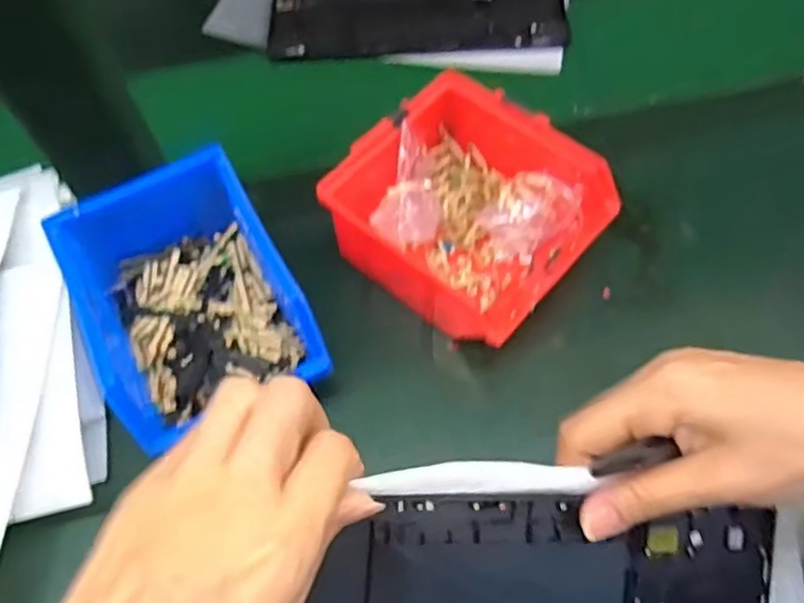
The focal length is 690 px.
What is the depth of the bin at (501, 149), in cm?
40.6
